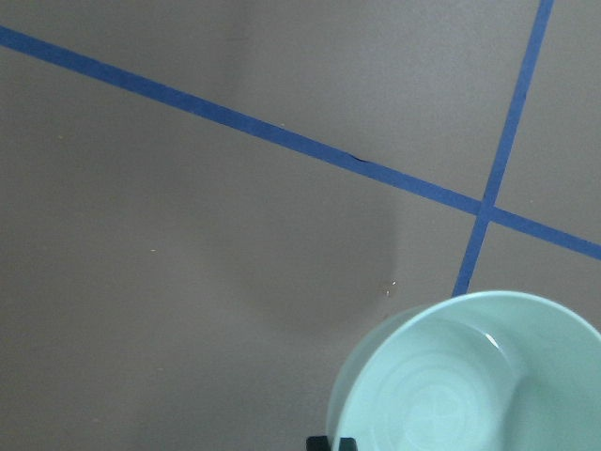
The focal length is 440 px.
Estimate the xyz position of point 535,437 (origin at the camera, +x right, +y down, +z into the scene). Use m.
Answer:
(0.113, 0.101, 0.209)

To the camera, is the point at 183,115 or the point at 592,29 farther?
the point at 592,29

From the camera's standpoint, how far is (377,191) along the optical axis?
27.8 centimetres

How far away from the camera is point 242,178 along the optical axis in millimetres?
263

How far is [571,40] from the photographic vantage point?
0.975ft

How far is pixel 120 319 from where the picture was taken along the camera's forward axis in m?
0.255

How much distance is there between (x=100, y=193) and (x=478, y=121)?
24.0 cm

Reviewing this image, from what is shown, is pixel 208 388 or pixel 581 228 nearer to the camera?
pixel 208 388

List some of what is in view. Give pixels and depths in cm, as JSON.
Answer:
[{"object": "bowl", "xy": [441, 395], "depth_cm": 22.0}]

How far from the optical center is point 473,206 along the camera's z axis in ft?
0.951

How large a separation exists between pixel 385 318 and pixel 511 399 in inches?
3.45

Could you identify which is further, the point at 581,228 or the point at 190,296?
the point at 581,228

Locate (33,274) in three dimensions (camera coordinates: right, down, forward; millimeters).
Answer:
(-151, 27, 245)

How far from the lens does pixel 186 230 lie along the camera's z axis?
259 mm

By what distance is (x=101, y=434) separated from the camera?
0.257m

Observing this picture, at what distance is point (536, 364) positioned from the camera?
20.7 centimetres

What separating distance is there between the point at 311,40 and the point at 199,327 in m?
0.187

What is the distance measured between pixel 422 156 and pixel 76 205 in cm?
21.1
